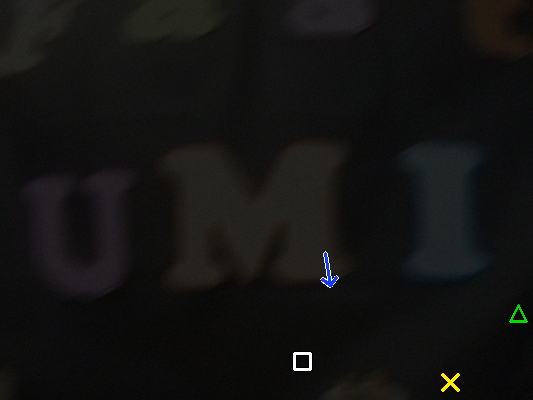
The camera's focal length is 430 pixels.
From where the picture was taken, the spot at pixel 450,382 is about 701 mm away.
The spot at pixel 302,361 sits 778 mm from the camera.
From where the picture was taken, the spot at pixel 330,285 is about 790 mm away.
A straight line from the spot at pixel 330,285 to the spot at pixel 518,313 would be 396 mm long.
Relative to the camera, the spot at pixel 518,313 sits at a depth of 702 mm.
